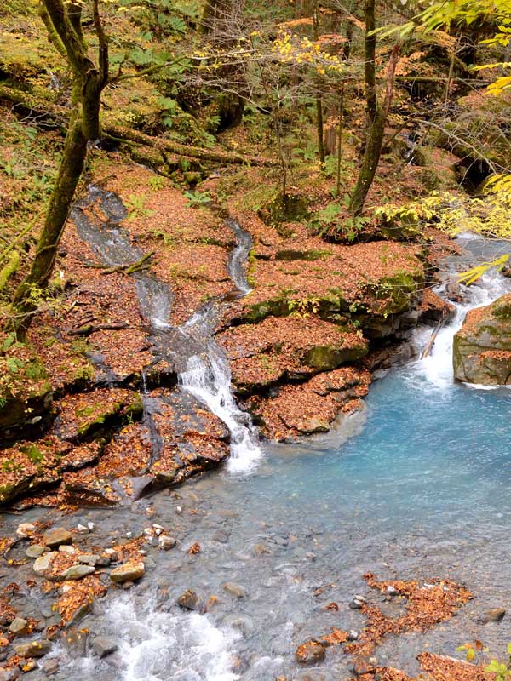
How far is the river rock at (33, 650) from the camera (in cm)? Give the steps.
Edge pixels: (14, 650), (51, 647)
Actual size: about 37.6 cm
Apparent size = sqrt((51 - 14)^2 + (650 - 647)^2) = 37 px
Focal length: about 530 px
Depth = focal length * actual size / apparent size = 530 * 37.6 / 37 = 538.6 cm
